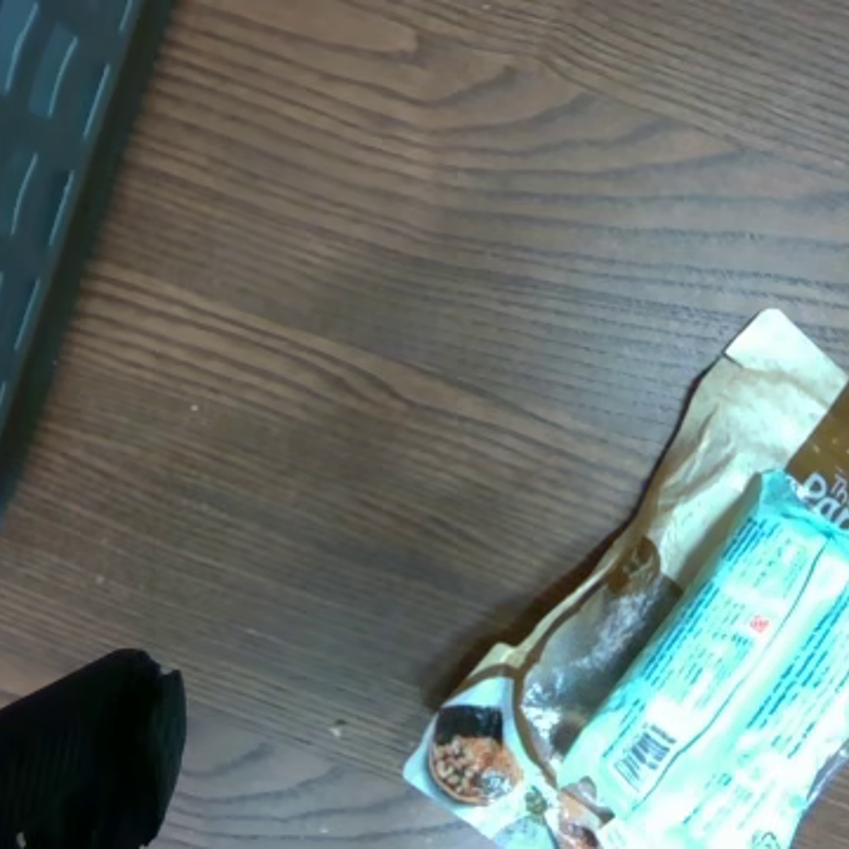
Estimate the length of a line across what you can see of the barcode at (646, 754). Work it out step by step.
Real span ≈ 2.1 cm
Edge pixels: (628, 779), (664, 732)
Span in the image = √((664 − 628)² + (779 − 732)²) = 59 px
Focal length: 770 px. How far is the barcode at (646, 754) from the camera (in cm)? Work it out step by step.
Depth = focal length × real span / span in the image = 770 × 2.1 / 59 = 27.4 cm
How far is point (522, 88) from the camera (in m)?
0.291
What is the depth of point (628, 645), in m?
0.267
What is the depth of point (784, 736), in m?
0.249
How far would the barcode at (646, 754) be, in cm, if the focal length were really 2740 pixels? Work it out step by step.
Depth = focal length × real span / span in the image = 2740 × 2.1 / 59 = 97.5 cm
